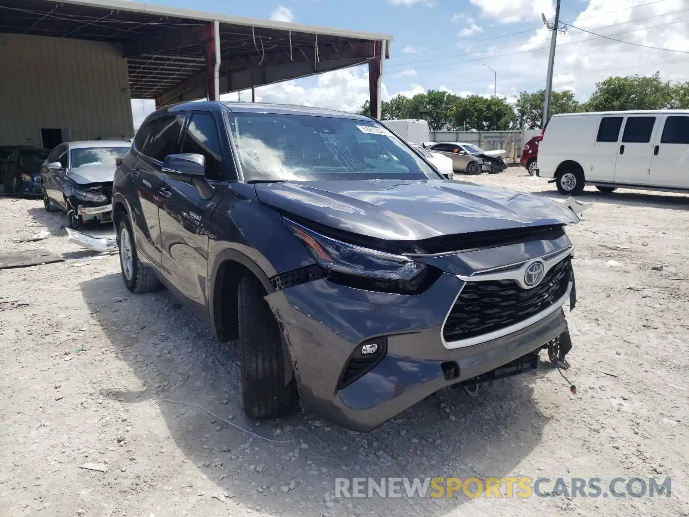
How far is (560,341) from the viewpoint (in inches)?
118

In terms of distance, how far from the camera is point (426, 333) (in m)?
2.11

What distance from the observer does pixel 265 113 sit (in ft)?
11.5

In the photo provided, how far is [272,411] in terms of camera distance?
271 cm

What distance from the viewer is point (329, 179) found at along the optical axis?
124 inches

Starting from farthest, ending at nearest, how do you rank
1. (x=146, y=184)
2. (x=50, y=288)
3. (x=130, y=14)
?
1. (x=130, y=14)
2. (x=50, y=288)
3. (x=146, y=184)

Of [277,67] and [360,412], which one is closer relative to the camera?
[360,412]

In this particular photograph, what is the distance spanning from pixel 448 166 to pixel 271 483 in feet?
37.6

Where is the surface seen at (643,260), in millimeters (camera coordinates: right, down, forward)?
(3839, 30, 6289)

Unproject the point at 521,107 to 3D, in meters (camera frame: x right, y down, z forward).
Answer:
(22.25, -18.89, 61.50)

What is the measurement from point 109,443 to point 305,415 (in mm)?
1083

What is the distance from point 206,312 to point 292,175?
40.8 inches

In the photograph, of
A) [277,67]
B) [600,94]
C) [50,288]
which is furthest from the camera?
[600,94]

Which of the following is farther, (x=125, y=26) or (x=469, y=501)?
(x=125, y=26)

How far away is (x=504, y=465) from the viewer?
98.0 inches

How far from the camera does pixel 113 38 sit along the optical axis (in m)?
18.7

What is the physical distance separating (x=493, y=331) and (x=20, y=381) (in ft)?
10.5

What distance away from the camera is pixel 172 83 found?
2855 cm

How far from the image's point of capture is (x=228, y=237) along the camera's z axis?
2730 millimetres

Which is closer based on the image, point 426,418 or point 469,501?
point 469,501

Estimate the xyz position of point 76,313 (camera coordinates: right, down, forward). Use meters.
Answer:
(-2.60, 0.53, 4.75)

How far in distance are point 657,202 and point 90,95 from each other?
20.4 m

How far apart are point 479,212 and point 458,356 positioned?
75 centimetres
